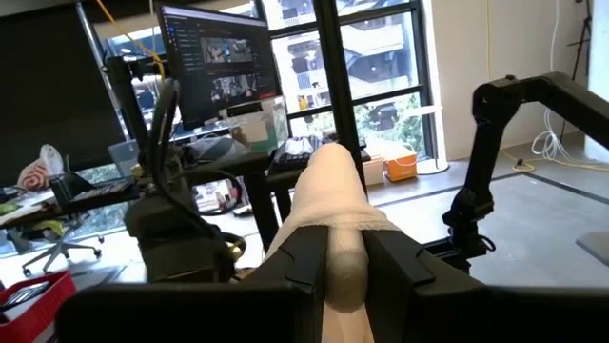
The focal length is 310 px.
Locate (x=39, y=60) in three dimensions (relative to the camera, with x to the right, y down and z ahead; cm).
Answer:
(-248.0, -105.5, 281.9)

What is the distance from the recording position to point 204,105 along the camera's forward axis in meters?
1.01

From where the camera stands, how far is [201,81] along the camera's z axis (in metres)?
0.99

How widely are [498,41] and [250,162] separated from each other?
9.825 ft

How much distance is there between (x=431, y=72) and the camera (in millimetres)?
3025

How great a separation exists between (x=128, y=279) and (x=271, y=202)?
205.8 cm

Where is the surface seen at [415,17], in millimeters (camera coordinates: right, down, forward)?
(1078, -1567, 3052)

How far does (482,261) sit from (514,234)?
1.212 feet

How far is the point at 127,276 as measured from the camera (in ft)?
8.19

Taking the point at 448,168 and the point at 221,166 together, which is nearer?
the point at 221,166

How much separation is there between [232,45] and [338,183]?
116.3 cm

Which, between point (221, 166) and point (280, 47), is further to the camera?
point (280, 47)

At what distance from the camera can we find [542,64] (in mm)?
2934

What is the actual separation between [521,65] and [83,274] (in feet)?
14.75

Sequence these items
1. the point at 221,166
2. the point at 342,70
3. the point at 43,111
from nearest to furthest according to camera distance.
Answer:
the point at 342,70 → the point at 221,166 → the point at 43,111

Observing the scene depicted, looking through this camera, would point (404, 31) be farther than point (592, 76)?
Yes

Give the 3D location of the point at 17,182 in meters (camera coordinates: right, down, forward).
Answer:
(-2.844, 0.077, 2.988)

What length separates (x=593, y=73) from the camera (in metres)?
2.56

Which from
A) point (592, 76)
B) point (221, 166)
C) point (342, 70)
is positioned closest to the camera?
point (342, 70)

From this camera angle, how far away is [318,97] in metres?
3.30

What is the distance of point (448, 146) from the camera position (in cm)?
321.6

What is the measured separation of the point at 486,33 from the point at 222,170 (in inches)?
118.43

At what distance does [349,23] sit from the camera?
3120 mm
